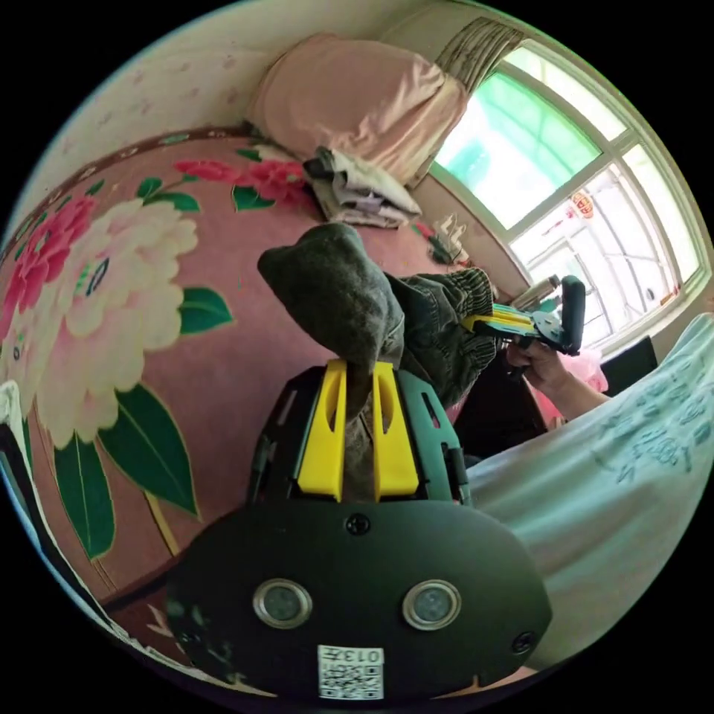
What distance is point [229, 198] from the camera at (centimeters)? 41.5 cm
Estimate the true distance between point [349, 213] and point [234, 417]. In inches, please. 25.5 in
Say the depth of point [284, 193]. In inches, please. 21.3 in
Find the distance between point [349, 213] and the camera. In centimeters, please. 56.7 cm
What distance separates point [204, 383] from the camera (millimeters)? 253 mm
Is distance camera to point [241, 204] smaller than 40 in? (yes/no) yes
